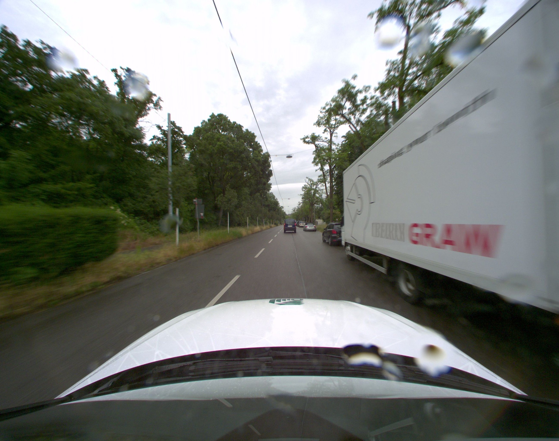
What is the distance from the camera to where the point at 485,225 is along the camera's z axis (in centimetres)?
216

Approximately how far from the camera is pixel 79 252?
502cm

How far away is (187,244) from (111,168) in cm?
1168

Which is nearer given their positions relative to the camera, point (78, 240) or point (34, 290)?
point (34, 290)

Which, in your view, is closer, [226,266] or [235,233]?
[226,266]

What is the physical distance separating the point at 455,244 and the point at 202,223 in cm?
3164

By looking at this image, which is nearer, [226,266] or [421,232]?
[421,232]

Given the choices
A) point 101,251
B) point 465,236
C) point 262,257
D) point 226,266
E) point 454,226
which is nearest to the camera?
point 465,236

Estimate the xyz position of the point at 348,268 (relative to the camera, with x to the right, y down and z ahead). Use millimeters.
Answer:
(2060, 1546, 6593)

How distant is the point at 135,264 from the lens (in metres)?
7.38

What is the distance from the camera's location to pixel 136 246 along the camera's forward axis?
8099 mm

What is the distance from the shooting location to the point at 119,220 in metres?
6.11

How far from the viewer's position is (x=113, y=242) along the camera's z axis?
5892mm

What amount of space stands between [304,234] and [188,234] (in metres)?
11.5

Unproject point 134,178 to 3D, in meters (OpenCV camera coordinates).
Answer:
(-13.18, -3.53, 18.50)

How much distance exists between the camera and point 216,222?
38.1 meters

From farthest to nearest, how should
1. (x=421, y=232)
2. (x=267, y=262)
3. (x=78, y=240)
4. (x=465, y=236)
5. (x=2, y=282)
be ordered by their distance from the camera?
(x=267, y=262), (x=78, y=240), (x=2, y=282), (x=421, y=232), (x=465, y=236)

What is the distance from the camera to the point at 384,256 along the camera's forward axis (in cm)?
470

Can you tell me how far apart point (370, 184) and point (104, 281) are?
7.33 metres

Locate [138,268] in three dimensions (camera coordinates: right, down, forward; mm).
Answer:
(-4932, 1653, 7130)

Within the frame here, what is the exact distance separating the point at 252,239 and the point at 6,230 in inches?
568

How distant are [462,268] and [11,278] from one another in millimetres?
7717

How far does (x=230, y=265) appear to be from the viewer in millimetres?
7498
